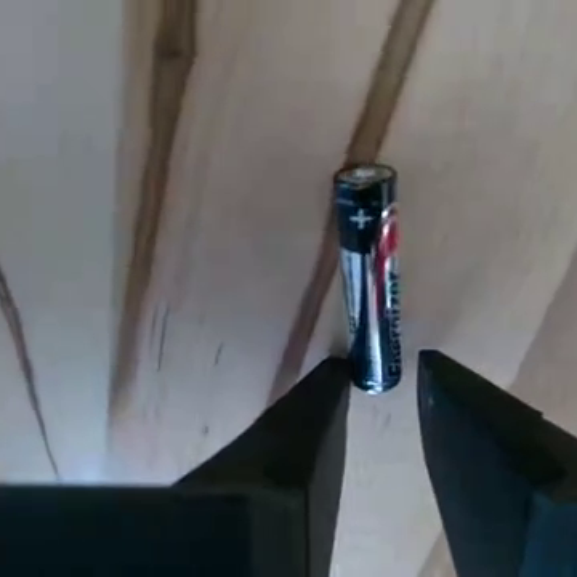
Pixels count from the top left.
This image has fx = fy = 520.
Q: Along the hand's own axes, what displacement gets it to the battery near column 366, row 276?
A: Left by 6 millimetres, then up by 27 millimetres, then back by 12 millimetres
